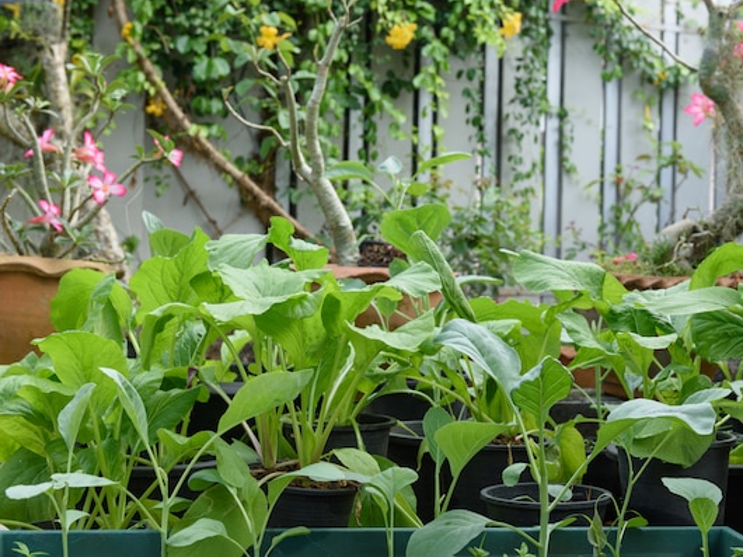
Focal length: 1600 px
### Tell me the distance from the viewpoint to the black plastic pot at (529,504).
6.0 ft

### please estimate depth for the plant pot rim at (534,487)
6.4 ft

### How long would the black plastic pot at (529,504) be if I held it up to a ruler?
0.5 ft

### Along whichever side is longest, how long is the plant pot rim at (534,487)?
0.5 ft

